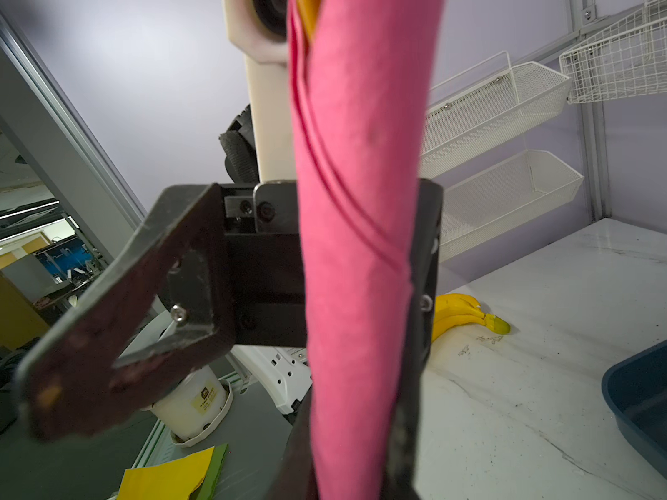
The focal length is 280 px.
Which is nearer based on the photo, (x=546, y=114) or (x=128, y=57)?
(x=546, y=114)

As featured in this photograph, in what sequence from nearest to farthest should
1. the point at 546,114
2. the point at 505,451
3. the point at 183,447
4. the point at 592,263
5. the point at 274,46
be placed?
1. the point at 274,46
2. the point at 505,451
3. the point at 546,114
4. the point at 592,263
5. the point at 183,447

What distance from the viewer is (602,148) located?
64.1cm

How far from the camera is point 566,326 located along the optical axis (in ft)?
1.63

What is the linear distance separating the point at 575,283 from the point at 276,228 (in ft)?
2.23

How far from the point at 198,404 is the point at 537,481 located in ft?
2.15

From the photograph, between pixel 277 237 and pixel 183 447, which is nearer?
pixel 277 237

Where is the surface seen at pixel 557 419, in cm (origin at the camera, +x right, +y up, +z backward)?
(31.5, -22.3, -39.5)

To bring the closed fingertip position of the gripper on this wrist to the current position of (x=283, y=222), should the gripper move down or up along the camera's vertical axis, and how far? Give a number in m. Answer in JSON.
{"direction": "up", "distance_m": 0.058}

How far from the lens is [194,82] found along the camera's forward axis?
56.2cm

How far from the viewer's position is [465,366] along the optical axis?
1.722 feet

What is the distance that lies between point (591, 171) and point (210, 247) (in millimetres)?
900

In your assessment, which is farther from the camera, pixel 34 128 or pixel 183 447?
pixel 34 128

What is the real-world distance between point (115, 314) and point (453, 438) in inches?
20.11

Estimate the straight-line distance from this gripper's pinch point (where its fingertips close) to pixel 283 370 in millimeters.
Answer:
370

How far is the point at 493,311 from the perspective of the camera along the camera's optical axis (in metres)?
0.60

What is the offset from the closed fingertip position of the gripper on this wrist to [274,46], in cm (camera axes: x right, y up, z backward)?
(-2.1, 11.6, -0.2)

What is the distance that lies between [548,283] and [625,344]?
6.94 inches

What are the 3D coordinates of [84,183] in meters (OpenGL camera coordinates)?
(-0.701, 0.177, -0.795)

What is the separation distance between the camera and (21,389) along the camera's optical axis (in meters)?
0.05

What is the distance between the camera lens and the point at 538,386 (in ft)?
1.45

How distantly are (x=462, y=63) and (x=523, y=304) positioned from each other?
488 millimetres

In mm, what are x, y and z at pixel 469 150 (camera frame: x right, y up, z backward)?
(251, 173, -512)

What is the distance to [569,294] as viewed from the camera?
0.55 metres

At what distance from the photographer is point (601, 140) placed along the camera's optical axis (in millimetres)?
634

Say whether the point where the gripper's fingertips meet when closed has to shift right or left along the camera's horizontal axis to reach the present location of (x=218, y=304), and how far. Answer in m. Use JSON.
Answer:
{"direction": "left", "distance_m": 0.046}

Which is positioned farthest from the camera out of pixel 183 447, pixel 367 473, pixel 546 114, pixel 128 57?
pixel 183 447
